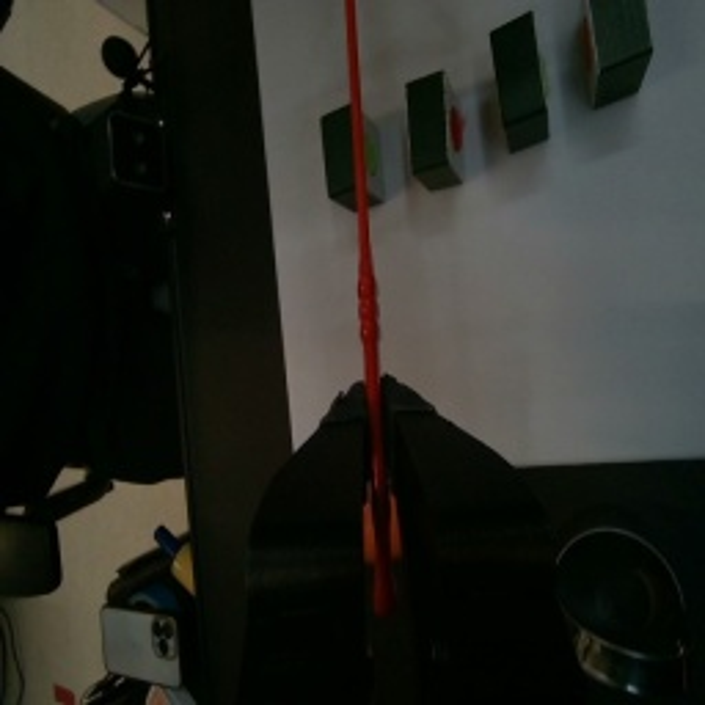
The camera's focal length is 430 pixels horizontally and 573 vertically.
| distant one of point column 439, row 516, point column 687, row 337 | point column 687, row 337 |
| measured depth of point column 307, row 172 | 30.3 cm |
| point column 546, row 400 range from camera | 23.6 cm |
